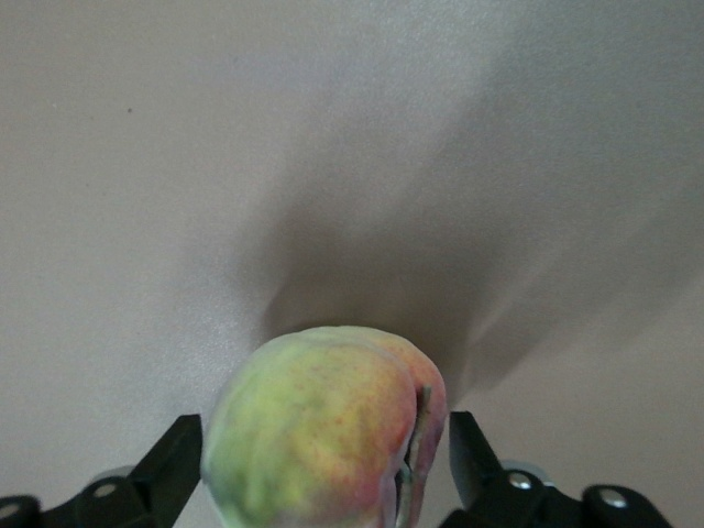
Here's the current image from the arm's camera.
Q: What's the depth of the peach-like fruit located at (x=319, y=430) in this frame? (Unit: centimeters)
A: Approximately 10.4 cm
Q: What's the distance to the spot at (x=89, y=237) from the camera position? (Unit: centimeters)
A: Approximately 16.8 cm
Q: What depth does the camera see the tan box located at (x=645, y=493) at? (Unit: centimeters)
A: This photo doesn't show any tan box.
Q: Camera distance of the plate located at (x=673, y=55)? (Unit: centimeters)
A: I can't spot any plate.
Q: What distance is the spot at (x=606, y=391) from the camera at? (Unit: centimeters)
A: Approximately 16.3 cm
